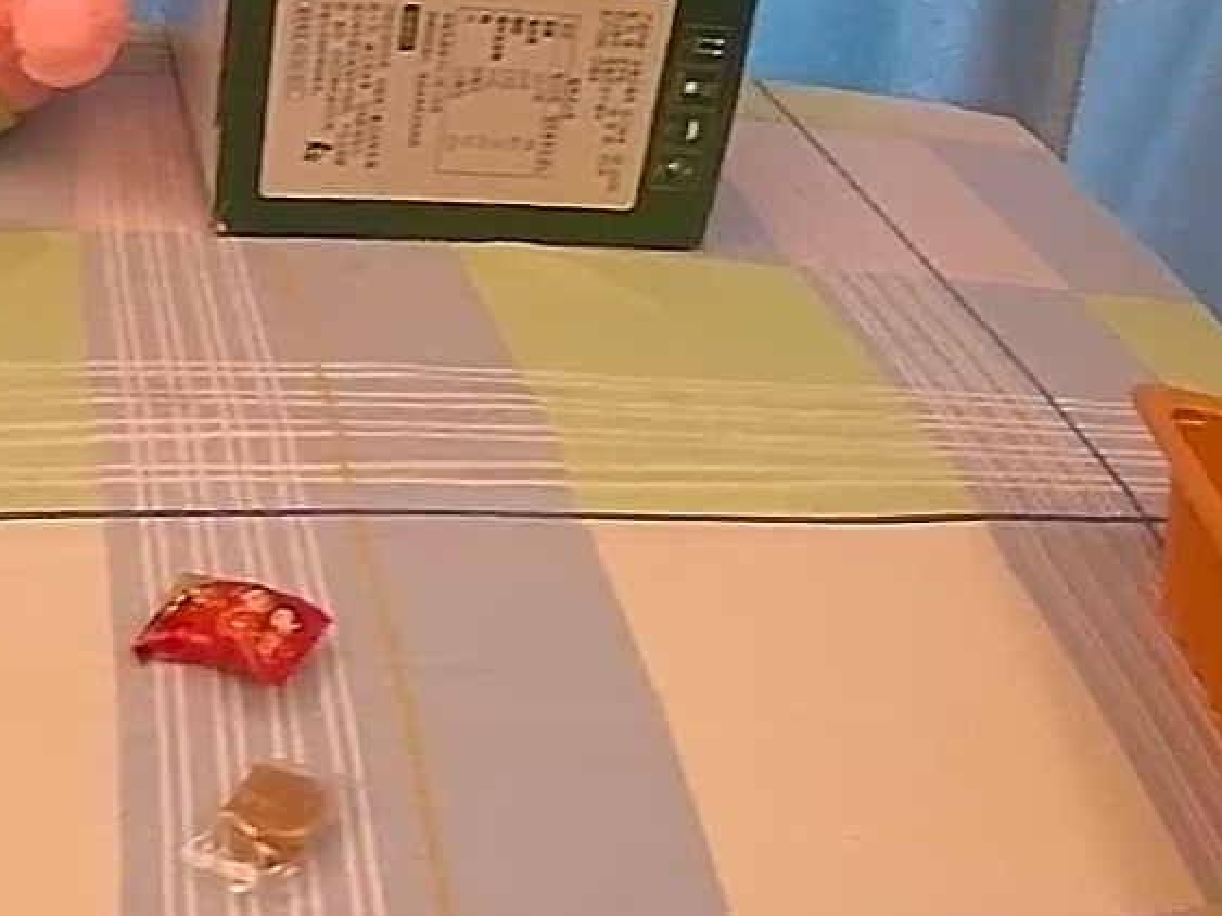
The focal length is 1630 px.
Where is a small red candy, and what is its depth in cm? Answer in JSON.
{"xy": [213, 621], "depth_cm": 41.9}
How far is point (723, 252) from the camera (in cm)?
65.6
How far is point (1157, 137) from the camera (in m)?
0.94
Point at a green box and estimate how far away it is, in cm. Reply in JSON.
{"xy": [526, 53], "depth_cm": 57.8}
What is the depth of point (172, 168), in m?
0.64
